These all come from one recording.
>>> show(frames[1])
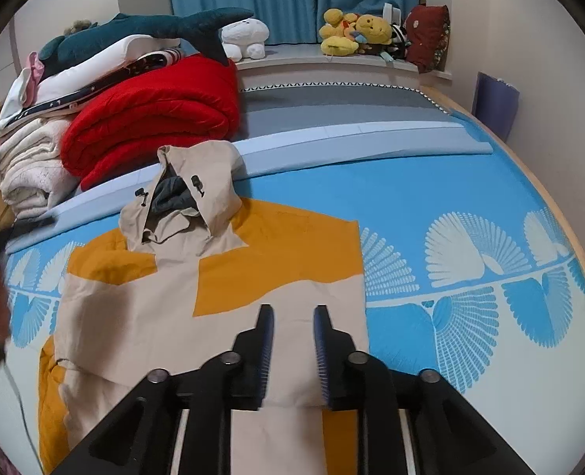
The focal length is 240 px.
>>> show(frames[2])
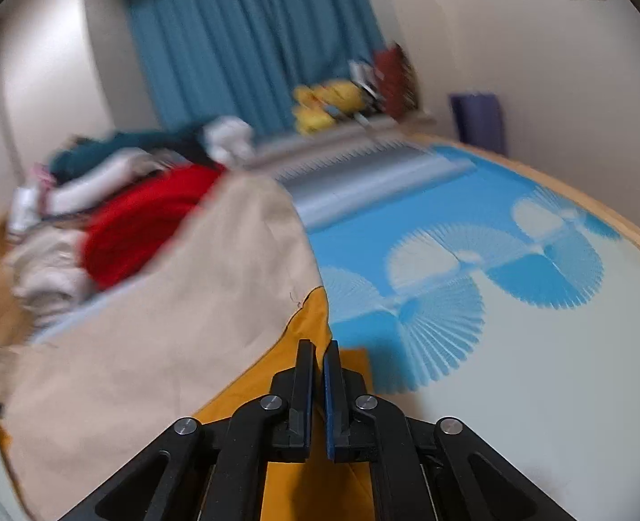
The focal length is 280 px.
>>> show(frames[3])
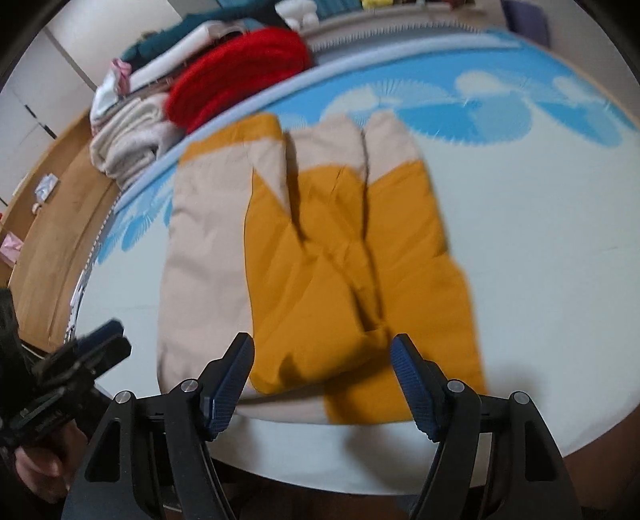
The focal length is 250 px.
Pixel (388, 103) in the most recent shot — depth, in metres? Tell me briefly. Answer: 0.390 meters or so.
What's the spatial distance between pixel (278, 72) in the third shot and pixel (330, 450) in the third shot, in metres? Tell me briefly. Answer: Around 0.948 meters.
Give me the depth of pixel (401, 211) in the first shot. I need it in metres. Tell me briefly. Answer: Approximately 0.406 meters.
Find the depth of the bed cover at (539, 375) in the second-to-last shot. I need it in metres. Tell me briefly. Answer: Close to 0.221 meters.
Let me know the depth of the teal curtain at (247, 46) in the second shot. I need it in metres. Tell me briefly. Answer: I'd say 1.350 meters.
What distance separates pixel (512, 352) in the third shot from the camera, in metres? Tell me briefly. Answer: I'd say 0.156 meters.
